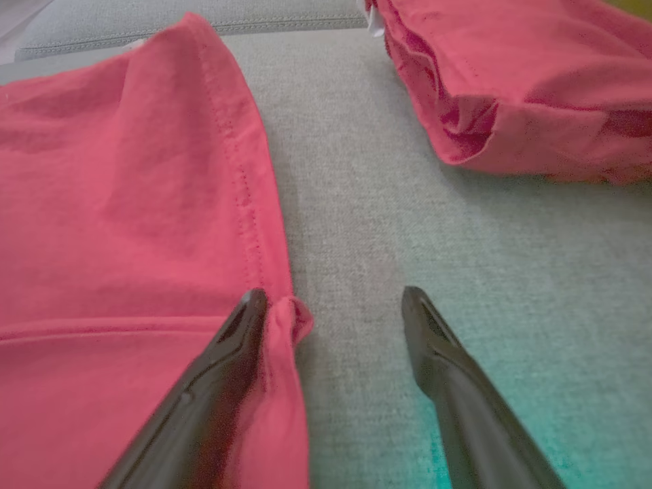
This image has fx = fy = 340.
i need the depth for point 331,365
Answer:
About 90 mm from the camera.
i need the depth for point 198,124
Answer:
About 143 mm from the camera.
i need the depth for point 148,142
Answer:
About 136 mm from the camera.
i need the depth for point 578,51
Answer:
About 137 mm from the camera.
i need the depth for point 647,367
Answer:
About 88 mm from the camera.
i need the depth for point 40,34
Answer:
About 417 mm from the camera.
